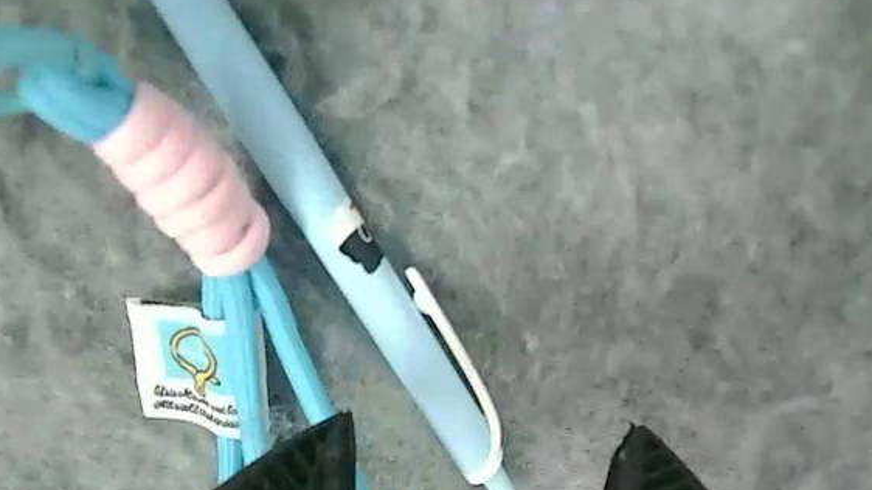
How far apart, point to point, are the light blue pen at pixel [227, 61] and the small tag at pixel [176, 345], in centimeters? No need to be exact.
Measured in 3D, the distance from the light blue pen at pixel [227, 61] to the small tag at pixel [176, 345] is 6 cm.
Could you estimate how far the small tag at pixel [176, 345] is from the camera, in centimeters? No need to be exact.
The estimated depth of the small tag at pixel [176, 345] from the camera is 15 cm.
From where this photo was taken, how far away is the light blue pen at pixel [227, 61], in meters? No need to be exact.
From the lens, the light blue pen at pixel [227, 61] is about 0.12 m away.
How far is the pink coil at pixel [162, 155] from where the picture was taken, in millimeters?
Along the camera's viewing axis, the pink coil at pixel [162, 155] is 106 mm out.
